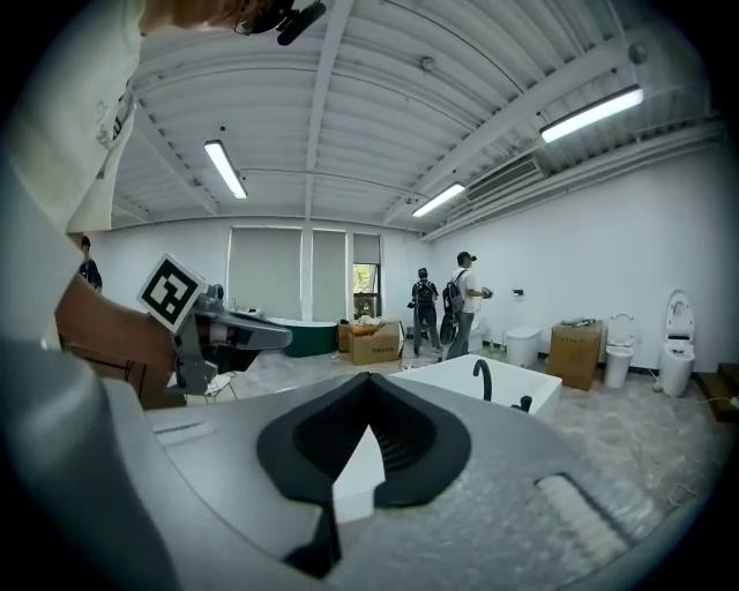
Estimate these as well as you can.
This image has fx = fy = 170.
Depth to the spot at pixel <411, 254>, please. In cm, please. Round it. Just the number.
407
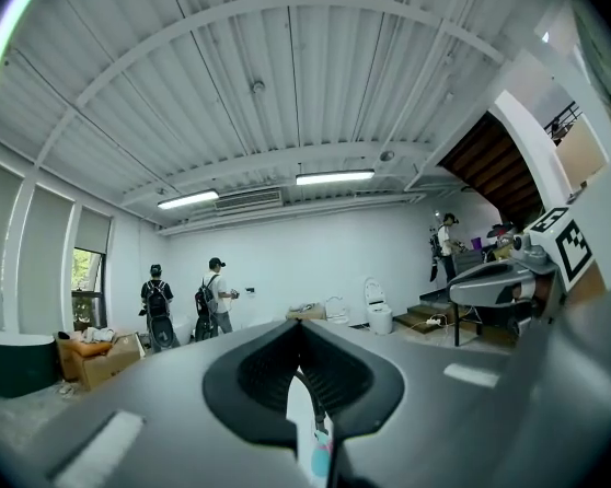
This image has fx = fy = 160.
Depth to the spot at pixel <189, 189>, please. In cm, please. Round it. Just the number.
232
